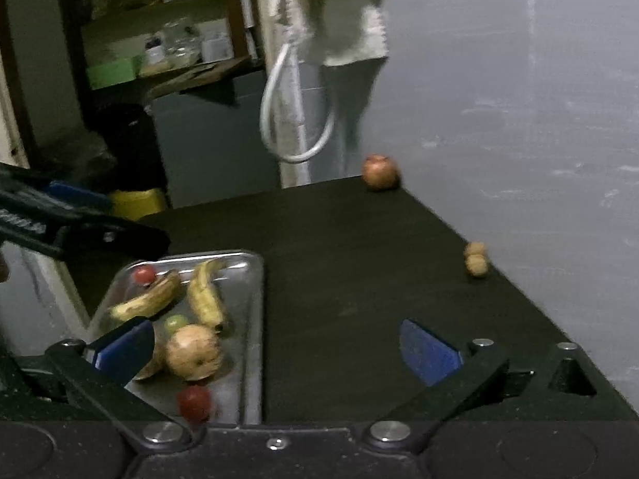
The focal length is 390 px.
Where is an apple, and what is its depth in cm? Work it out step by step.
Pixel: (382, 173)
Opposite edges: (381, 155), (381, 191)
Size in the image = 191 − 155 = 36 px
Physical size ≈ 6.4 cm
Distance from the camera = focal length × physical size ÷ size in the image = 390 × 6.4 ÷ 36 = 69.3 cm
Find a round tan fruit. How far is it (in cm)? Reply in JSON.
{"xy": [194, 352], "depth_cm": 33.1}
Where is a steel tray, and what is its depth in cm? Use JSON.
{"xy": [255, 321], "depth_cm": 40.1}
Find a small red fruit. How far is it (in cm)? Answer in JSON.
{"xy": [144, 275], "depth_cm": 48.5}
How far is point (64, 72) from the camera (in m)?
1.731
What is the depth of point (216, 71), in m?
1.180
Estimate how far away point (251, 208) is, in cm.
67.0
